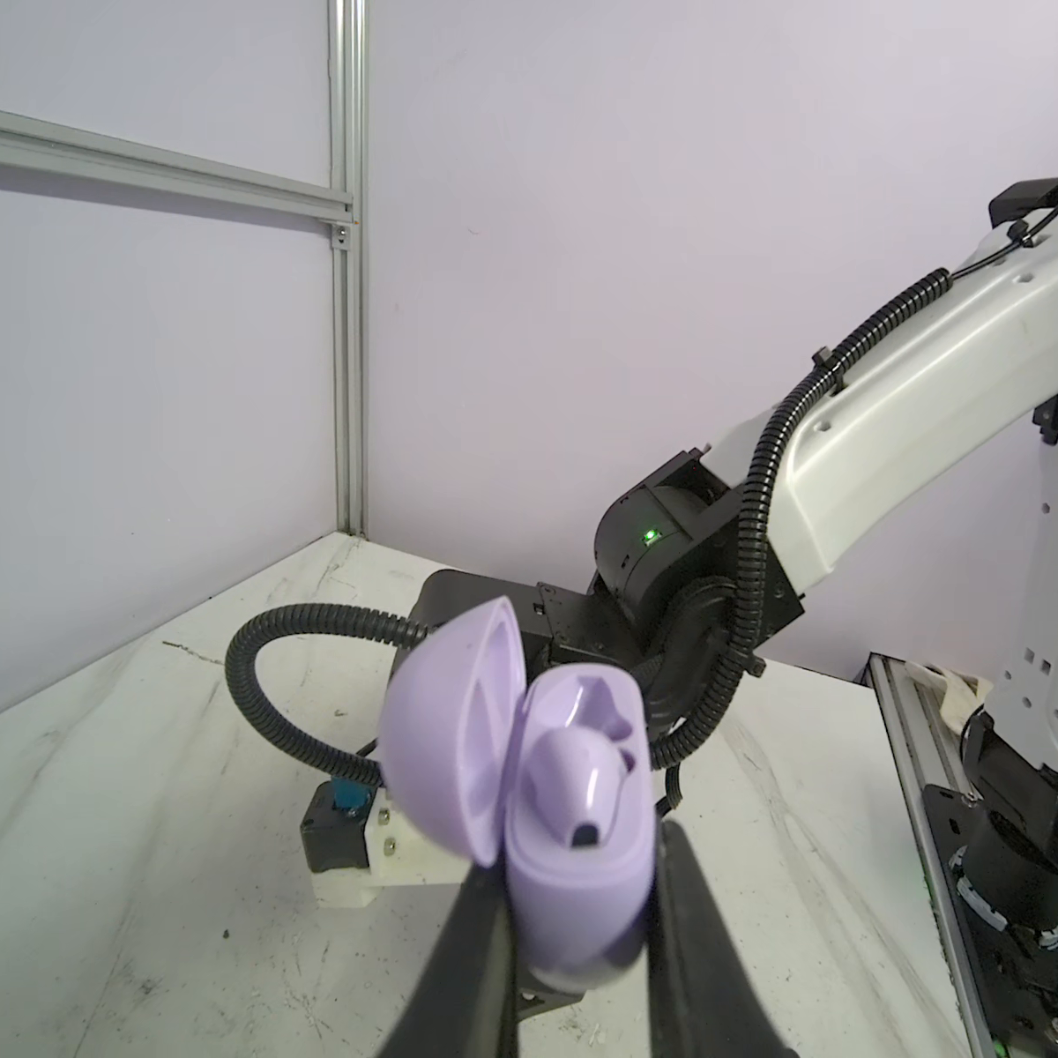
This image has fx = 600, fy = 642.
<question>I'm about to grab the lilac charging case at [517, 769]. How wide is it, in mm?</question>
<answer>~32 millimetres</answer>
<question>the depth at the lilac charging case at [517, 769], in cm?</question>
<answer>~8.3 centimetres</answer>
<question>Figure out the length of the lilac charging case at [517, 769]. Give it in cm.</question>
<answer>~4.7 centimetres</answer>
